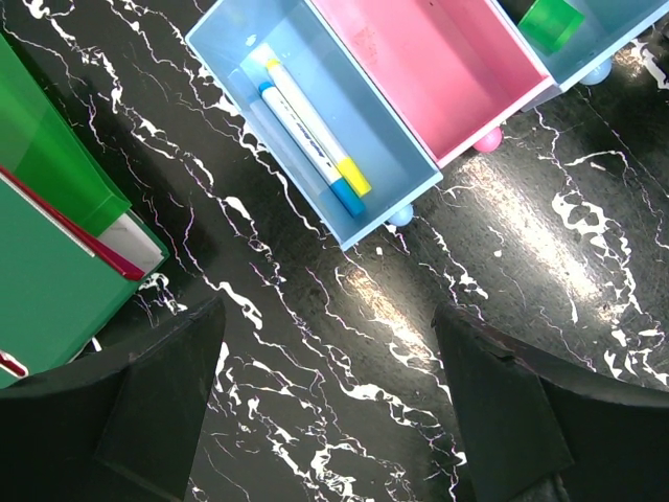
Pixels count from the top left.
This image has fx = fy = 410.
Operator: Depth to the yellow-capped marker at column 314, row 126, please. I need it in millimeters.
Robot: 306mm
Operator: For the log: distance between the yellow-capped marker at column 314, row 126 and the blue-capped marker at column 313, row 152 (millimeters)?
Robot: 19mm
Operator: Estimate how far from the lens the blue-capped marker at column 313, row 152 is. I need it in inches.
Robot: 12.1in
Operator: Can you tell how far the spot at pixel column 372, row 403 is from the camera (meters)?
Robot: 0.349m
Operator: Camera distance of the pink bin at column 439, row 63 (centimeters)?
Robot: 29.2cm
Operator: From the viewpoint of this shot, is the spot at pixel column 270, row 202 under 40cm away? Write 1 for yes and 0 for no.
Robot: 1
